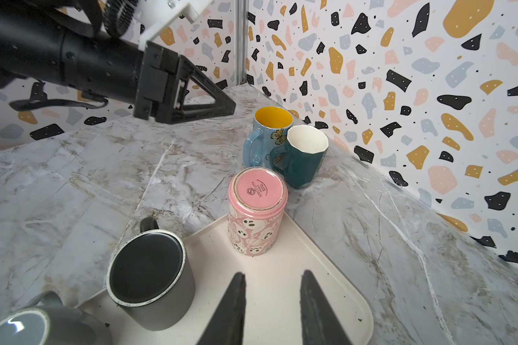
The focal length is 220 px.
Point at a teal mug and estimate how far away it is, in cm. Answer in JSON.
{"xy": [296, 159], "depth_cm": 41.3}
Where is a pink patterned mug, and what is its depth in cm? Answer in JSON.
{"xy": [257, 189], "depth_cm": 31.2}
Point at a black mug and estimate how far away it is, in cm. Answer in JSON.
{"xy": [151, 282], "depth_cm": 23.4}
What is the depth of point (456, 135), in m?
0.429
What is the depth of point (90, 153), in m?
0.476
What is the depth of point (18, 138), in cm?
51.3
